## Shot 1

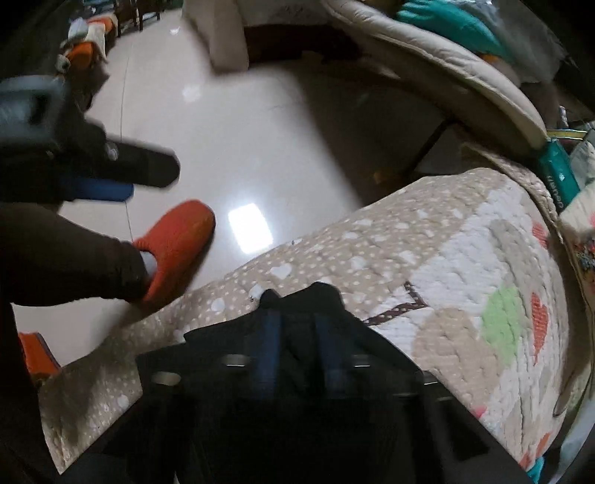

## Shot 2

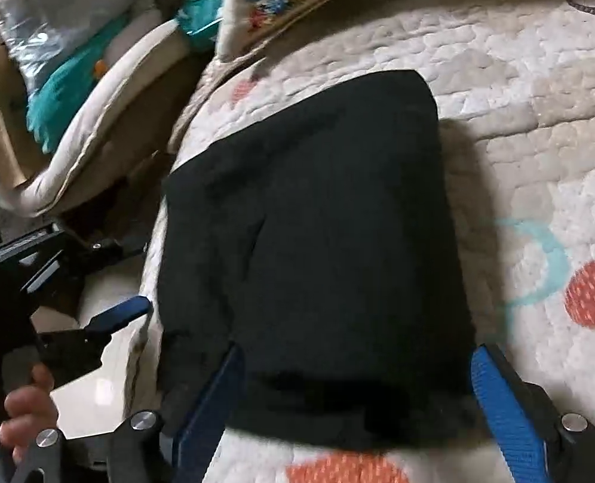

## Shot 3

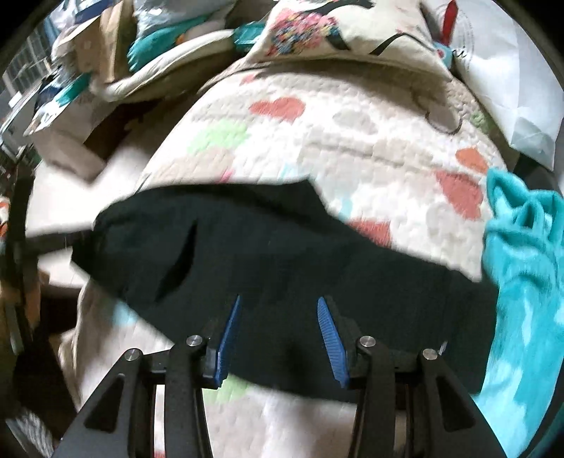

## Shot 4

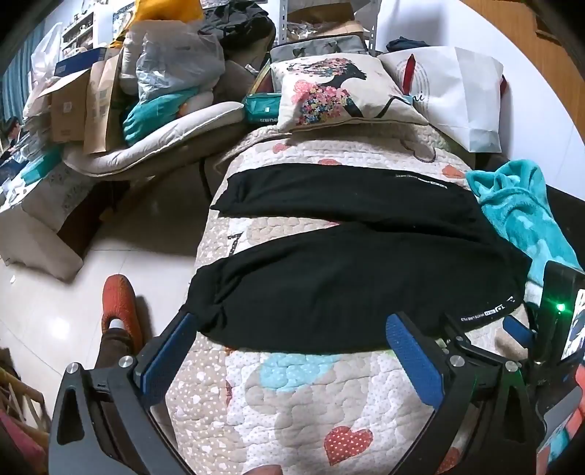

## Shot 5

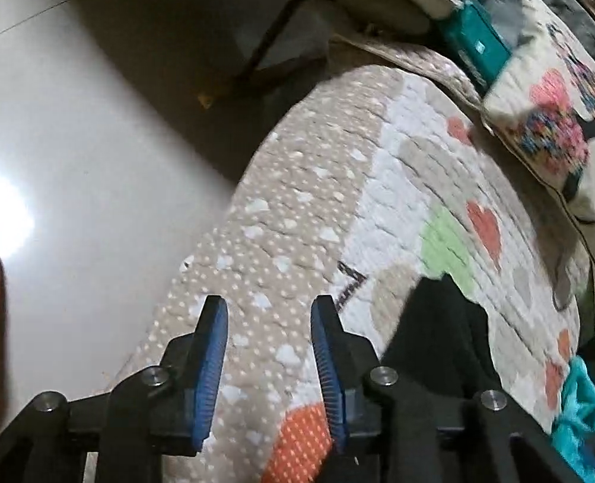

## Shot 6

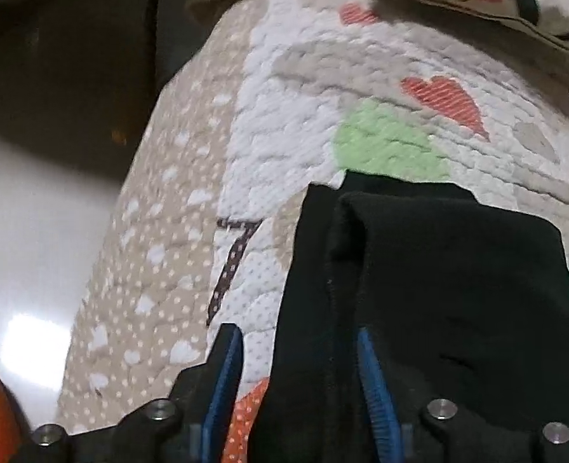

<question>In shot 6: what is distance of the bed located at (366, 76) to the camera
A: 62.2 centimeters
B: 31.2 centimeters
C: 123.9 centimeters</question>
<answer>B</answer>
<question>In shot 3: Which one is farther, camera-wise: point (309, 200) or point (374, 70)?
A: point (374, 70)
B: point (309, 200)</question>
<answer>A</answer>
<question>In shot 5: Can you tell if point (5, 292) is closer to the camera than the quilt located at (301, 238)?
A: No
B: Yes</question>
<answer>A</answer>
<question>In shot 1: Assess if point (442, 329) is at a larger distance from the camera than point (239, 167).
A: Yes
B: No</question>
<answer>B</answer>
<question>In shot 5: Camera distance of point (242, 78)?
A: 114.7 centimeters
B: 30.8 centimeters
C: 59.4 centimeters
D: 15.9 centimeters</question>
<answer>C</answer>
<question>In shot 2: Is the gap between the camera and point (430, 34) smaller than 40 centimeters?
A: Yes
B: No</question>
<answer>A</answer>
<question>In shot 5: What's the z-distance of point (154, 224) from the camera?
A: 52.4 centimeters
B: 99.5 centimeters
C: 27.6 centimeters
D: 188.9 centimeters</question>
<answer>A</answer>
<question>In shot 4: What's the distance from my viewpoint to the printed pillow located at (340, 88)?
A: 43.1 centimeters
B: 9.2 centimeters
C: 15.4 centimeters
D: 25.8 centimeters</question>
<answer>A</answer>
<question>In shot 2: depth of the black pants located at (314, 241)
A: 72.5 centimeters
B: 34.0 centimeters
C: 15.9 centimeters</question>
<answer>C</answer>
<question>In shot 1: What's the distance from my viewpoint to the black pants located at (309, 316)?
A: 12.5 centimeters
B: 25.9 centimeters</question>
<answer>A</answer>
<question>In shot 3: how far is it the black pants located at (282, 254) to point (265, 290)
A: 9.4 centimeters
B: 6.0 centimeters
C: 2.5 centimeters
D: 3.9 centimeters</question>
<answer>D</answer>
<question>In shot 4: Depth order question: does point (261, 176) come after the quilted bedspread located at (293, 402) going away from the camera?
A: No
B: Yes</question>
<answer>B</answer>
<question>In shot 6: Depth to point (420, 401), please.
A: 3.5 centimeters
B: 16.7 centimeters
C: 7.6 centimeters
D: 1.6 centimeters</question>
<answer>C</answer>
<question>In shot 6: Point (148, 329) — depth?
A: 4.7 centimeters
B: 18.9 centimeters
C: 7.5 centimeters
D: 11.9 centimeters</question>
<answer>B</answer>
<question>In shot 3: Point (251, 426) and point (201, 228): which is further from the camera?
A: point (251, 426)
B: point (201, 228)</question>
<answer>B</answer>
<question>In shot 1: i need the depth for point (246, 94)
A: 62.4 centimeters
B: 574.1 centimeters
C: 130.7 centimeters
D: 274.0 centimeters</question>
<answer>A</answer>
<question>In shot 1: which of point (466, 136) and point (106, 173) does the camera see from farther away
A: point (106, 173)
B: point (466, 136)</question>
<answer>B</answer>
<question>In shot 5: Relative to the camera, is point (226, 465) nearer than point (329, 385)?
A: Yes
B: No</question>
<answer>B</answer>
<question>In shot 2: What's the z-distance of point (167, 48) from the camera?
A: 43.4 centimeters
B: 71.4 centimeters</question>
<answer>A</answer>
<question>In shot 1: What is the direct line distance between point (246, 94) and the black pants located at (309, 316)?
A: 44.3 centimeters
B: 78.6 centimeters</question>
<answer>B</answer>
